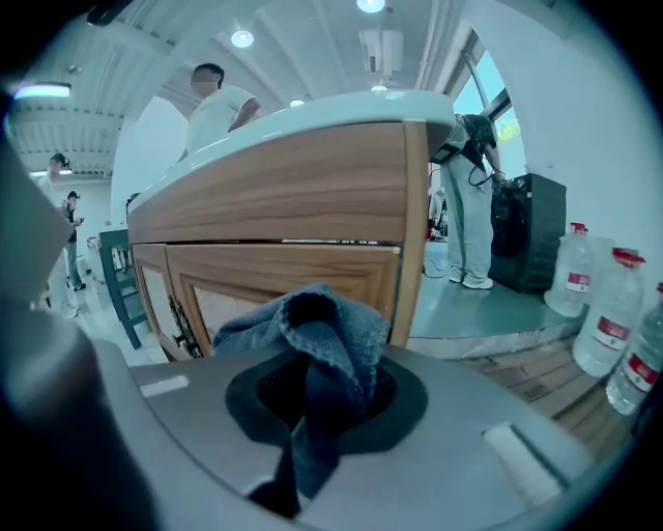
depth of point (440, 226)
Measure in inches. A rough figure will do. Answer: 146 inches
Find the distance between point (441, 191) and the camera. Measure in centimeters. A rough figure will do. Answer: 341 centimeters
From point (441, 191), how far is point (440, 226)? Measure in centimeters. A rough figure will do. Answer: 94 centimeters
